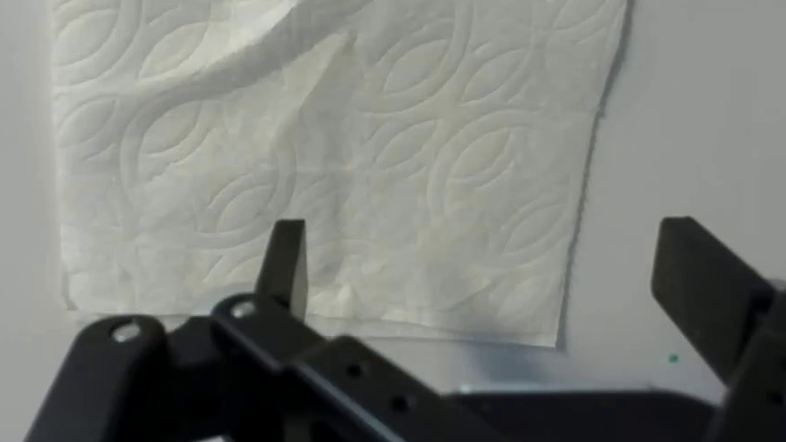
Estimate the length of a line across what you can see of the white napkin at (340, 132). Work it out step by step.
Real size ≈ 17.9 cm
Opposite edges: (55, 102), (586, 159)
Apparent size = √((586 - 55)² + (159 - 102)²) = 534 px
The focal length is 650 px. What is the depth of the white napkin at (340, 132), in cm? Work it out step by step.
Distance from the camera = focal length × real size / apparent size = 650 × 17.9 / 534 = 21.8 cm
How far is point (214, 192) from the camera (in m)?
0.222
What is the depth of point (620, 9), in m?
0.215
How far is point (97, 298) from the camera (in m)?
0.232
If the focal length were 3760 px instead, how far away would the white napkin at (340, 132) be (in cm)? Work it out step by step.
Distance from the camera = focal length × real size / apparent size = 3760 × 17.9 / 534 = 126.0 cm
